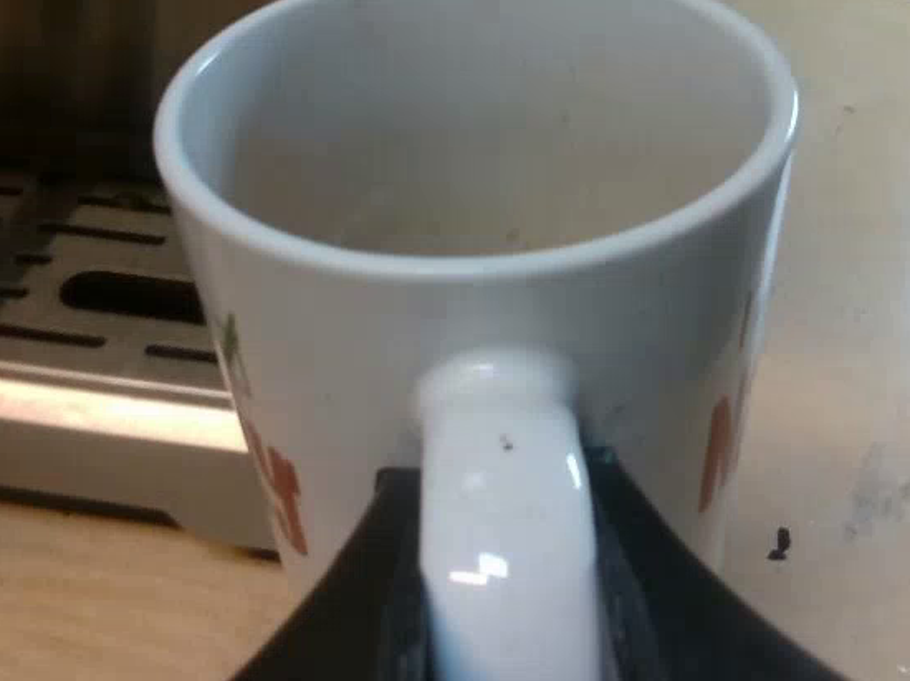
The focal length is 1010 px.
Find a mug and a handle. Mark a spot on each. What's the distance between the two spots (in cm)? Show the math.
Mug: pixel (478, 189), depth ≈ 18.3 cm
Handle: pixel (508, 523), depth ≈ 9.2 cm
Difference across the image ≈ 4.1 cm
Depth difference = 18.3 - 9.2 = 9.1 cm
Straight-line distance = sqrt(difference across the image^2 + depth difference^2) = sqrt(4.1^2 + 9.1^2) = 10.0 cm
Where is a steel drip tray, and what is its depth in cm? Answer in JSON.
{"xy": [85, 394], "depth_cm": 29.0}
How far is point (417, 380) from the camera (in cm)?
11.8
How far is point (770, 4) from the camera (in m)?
0.62
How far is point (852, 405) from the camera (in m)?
0.38
